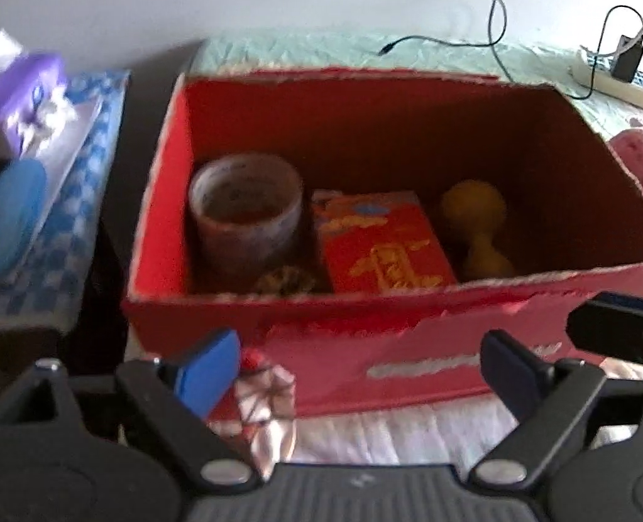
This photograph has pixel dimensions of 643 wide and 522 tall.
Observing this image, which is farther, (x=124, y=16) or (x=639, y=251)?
(x=124, y=16)

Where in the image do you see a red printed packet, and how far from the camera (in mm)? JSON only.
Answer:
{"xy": [383, 251], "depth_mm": 314}

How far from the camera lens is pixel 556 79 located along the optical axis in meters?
0.625

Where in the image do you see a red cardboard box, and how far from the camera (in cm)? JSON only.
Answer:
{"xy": [413, 339], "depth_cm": 21.6}

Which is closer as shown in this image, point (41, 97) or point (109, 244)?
point (41, 97)

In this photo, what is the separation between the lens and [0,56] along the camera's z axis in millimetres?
461

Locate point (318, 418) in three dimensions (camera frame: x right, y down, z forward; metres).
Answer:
(-0.003, 0.099, 0.282)

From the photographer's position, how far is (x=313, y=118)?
335mm

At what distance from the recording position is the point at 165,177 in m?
0.252

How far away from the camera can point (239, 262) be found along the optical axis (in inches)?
12.82

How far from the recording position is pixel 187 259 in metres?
0.314

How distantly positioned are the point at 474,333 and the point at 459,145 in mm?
201

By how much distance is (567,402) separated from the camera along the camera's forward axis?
0.077m

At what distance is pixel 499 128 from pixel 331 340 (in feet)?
0.826

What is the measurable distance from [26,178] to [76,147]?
8.6 centimetres

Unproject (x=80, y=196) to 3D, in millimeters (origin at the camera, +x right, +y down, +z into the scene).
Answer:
(-246, -60, 427)

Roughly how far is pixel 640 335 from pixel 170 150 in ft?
0.845

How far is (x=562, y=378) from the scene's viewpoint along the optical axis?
9.4 centimetres

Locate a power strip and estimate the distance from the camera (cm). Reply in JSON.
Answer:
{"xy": [619, 88], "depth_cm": 58.8}

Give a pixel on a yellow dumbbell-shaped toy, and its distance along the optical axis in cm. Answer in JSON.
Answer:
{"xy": [477, 224], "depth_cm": 34.1}

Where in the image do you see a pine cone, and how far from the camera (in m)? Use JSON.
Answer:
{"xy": [284, 279], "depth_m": 0.299}

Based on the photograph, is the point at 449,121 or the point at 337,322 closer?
the point at 337,322
